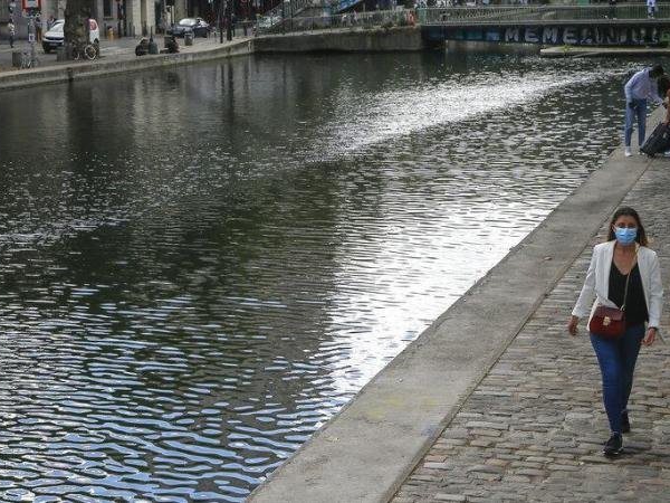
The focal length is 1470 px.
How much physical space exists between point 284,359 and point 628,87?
12840 mm

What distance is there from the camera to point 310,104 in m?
40.5

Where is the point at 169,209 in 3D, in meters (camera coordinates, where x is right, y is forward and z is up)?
(-2.32, 20.72, 0.59)

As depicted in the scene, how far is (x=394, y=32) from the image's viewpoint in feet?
260

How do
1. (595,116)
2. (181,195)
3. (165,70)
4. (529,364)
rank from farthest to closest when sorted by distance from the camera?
(165,70) > (595,116) > (181,195) > (529,364)

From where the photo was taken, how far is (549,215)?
59.6 feet

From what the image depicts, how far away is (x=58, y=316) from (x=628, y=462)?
700cm

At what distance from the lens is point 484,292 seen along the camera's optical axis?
538 inches

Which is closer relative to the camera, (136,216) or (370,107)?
(136,216)

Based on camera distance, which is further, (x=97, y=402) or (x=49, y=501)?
(x=97, y=402)

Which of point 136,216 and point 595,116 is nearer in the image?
point 136,216

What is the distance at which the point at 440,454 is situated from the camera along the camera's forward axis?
8977mm

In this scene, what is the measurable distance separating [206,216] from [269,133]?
11851mm

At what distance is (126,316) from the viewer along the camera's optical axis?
14088mm

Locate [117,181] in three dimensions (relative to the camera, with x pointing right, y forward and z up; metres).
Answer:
(-3.48, 23.74, 1.12)

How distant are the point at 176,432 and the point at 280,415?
793 millimetres

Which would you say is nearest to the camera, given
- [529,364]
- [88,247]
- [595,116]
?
[529,364]

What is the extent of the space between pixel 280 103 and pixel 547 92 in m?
8.51

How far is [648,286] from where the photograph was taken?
28.8 feet

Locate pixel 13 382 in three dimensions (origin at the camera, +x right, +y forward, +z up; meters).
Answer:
(-2.56, 11.83, -1.05)

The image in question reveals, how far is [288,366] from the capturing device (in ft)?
39.9

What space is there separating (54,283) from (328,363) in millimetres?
4683

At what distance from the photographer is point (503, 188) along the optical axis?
2209 cm
